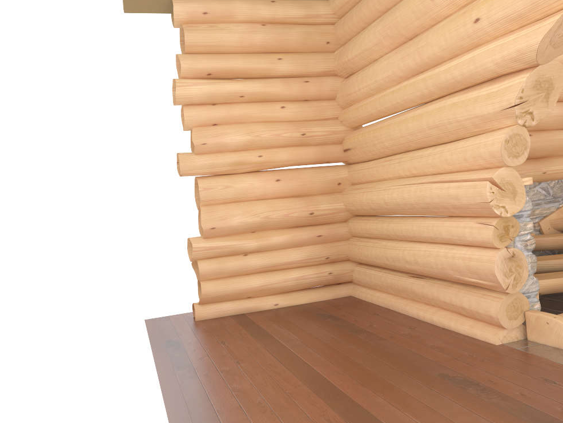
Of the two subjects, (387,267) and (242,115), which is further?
(242,115)

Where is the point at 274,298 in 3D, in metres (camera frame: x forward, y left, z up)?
(7.25, 0.10, -1.24)

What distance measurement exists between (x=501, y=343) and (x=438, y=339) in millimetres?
579

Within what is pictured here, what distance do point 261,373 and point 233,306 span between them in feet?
8.39

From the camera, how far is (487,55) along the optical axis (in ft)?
14.7

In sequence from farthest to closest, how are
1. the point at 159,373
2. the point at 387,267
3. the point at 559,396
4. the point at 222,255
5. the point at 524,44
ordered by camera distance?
the point at 222,255 → the point at 387,267 → the point at 159,373 → the point at 524,44 → the point at 559,396

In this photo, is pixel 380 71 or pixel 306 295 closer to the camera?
pixel 380 71

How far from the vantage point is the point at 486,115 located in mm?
4681

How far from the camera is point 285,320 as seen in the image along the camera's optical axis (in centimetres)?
645

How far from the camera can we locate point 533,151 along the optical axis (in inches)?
248

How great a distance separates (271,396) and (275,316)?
273 centimetres

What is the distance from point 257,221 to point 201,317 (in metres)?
1.52

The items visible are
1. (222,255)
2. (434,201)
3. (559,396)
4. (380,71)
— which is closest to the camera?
(559,396)

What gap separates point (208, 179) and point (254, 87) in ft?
4.69

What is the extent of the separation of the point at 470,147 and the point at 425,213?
40.4 inches

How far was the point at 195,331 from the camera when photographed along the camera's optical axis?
6353 millimetres

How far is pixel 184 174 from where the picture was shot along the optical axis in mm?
6887

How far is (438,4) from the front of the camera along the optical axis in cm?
508

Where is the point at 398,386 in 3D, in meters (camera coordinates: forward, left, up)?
(3.94, -0.91, -1.36)

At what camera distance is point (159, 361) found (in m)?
5.22

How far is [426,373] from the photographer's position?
415 cm

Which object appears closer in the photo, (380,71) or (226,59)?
(380,71)

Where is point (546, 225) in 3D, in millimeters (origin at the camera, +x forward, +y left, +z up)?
(6444, -3361, -178)
